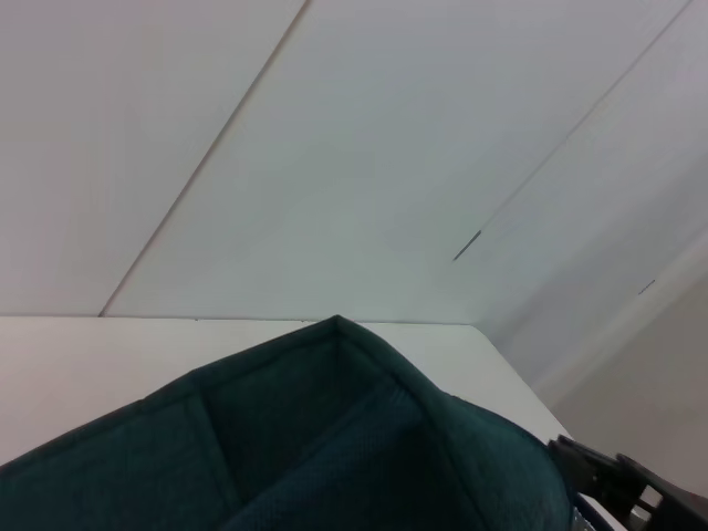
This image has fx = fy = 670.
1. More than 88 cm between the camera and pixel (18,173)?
no
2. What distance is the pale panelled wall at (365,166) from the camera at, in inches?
20.4 in
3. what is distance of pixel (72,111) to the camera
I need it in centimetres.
34.7 cm
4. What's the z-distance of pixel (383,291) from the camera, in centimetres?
70.2 cm
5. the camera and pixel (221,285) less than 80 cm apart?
yes
